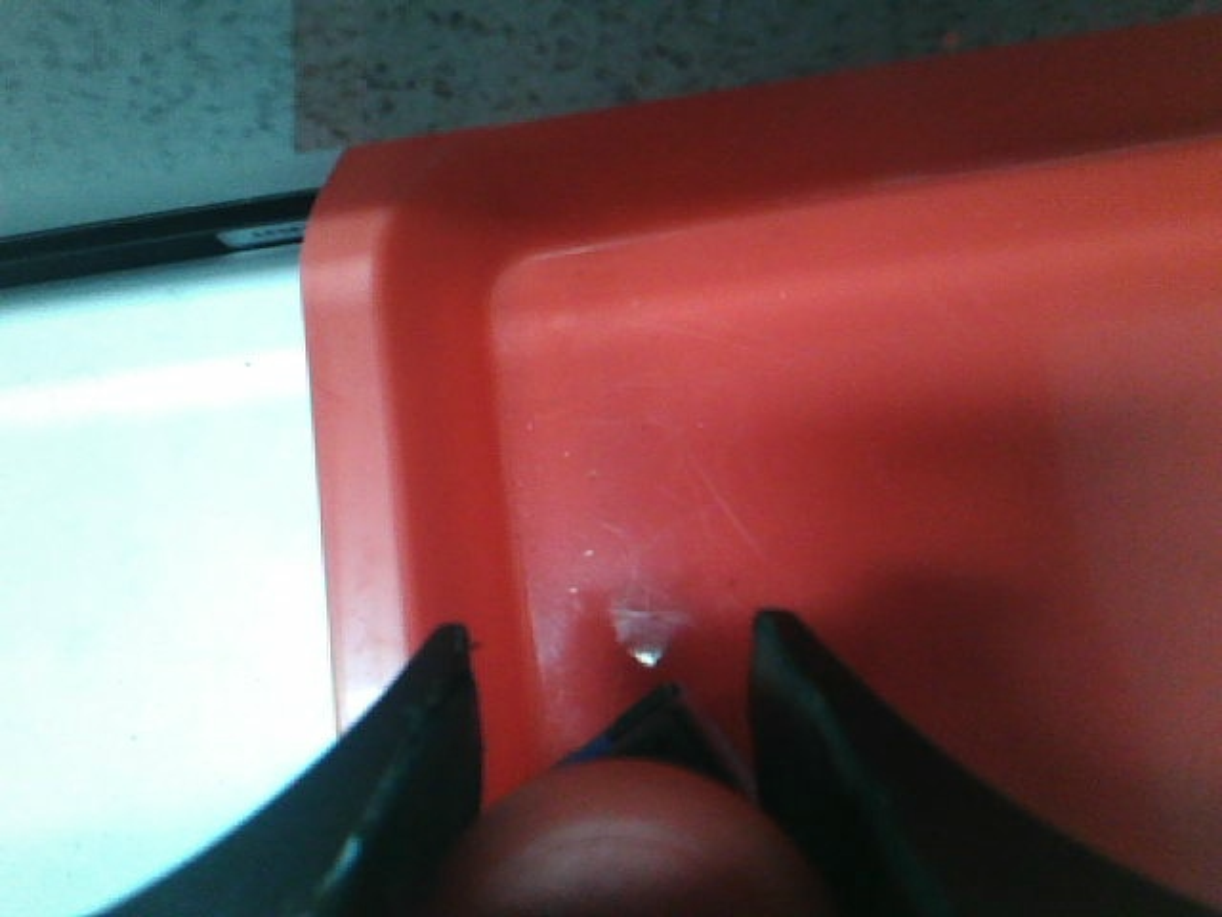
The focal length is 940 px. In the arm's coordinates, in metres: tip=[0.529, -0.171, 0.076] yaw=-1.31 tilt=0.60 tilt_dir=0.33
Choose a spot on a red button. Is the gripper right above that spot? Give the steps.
Red button: at (631, 841)
Going straight down, the gripper lands at: (640, 687)
Offset right in the image ≈ 0.002 m
Offset up in the image ≈ -0.013 m
Image right, in the arm's axes = (cos(yaw), sin(yaw)) = (cos(-1.31), sin(-1.31)) = (0.258, -0.966)
Image up, in the arm's axes = (-sin(yaw), cos(yaw)) = (0.966, 0.258)
Move = offset right × image right + offset up × image up = 0.002 × (0.258, -0.966) + (-0.013) × (0.966, 0.258) = (-0.012, -0.005) m
Target = tip + move = (0.529, -0.171) + (-0.012, -0.005) = (0.517, -0.176) m
Distance to move = √((-0.012)² + (-0.005)²) = 0.013 m
Lined up (within 0.02 m)? 0.013 < 0.02, so yes
